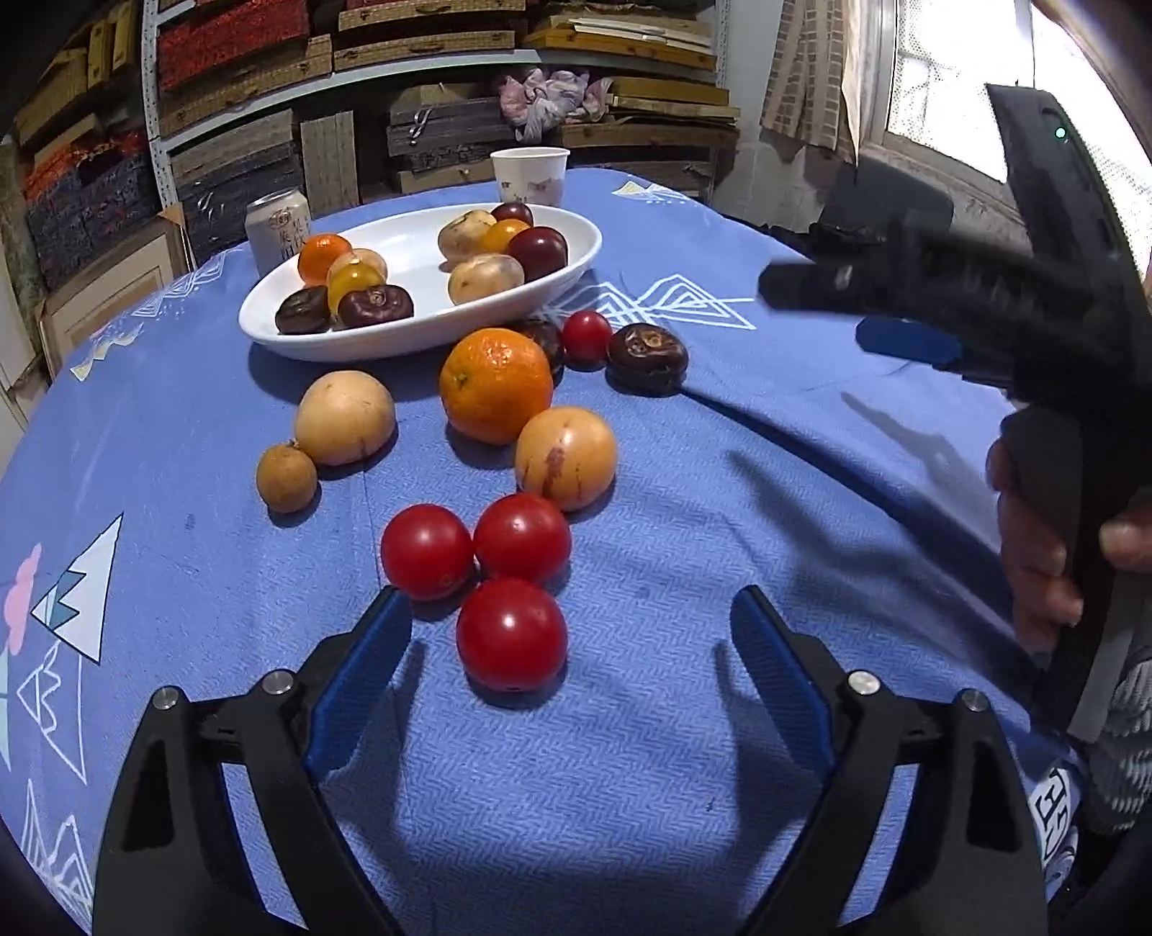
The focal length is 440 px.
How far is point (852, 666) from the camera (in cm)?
11.8
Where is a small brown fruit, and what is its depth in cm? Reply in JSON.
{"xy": [286, 477], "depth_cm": 14.6}
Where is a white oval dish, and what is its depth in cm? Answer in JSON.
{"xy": [418, 267], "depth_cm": 30.7}
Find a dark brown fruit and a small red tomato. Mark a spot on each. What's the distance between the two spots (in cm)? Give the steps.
Dark brown fruit: at (646, 357), depth ~ 20.4 cm
Small red tomato: at (587, 337), depth ~ 21.7 cm
Difference across the image ~ 3.1 cm
Depth difference = 21.7 - 20.4 = 1.3 cm
Total distance = sqrt(difference across the image**2 + depth difference**2) = sqrt(3.1**2 + 1.3**2) = 3.4 cm
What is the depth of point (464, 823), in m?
0.090
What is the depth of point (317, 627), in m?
0.128
